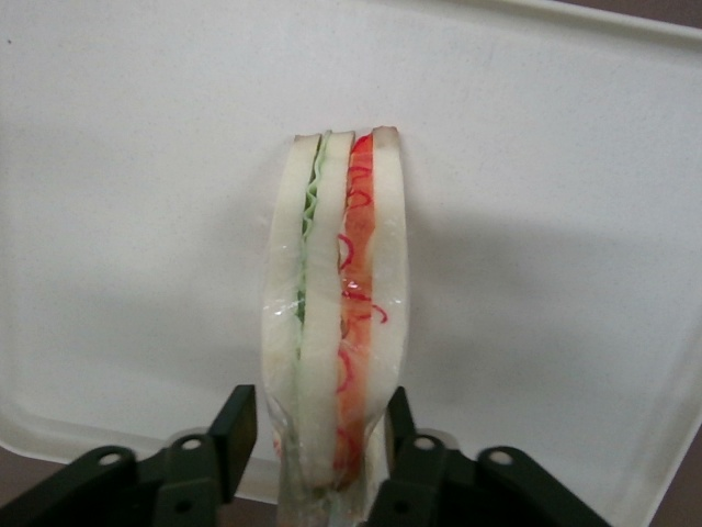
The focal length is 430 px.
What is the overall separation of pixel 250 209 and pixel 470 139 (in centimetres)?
10.5

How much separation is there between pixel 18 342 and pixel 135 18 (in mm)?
179

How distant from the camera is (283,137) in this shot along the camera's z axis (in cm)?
19.1

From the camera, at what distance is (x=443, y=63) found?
0.585 feet

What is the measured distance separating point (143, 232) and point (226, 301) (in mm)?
52

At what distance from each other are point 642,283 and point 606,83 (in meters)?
0.093

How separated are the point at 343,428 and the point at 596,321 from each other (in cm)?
14.3

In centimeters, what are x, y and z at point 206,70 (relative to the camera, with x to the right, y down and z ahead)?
(-6.4, -8.6, 18.4)

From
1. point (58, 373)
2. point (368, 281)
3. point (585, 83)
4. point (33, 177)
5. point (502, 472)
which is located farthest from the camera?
point (58, 373)

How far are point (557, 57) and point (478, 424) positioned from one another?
0.592 feet

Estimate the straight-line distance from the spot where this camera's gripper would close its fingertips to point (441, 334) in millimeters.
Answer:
79

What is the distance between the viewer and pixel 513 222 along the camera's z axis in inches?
7.72

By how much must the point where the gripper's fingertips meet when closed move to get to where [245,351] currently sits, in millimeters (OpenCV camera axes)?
(-45, -9, 61)

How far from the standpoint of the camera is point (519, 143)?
0.186 m

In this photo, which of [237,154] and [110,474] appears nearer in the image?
[110,474]

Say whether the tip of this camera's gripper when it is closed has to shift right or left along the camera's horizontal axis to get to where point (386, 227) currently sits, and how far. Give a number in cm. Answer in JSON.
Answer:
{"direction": "right", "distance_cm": 2.3}

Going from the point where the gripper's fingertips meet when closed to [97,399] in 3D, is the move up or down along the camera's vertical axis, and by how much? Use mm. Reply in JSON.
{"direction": "down", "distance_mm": 21}

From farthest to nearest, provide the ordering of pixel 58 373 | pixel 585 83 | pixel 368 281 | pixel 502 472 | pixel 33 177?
pixel 58 373
pixel 33 177
pixel 585 83
pixel 368 281
pixel 502 472

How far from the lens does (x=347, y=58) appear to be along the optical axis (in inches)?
7.08

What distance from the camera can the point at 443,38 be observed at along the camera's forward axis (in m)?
0.176

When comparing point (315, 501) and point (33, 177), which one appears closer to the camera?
point (315, 501)

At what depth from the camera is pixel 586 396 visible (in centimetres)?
22.0

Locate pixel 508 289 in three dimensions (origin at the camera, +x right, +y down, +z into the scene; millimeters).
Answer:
(75, 10, 206)

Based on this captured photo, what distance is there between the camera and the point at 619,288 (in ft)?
0.664

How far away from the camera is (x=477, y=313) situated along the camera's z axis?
0.690 ft

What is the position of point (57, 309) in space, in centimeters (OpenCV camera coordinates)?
(-15.6, 2.1, 22.3)

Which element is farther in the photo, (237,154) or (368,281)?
(237,154)
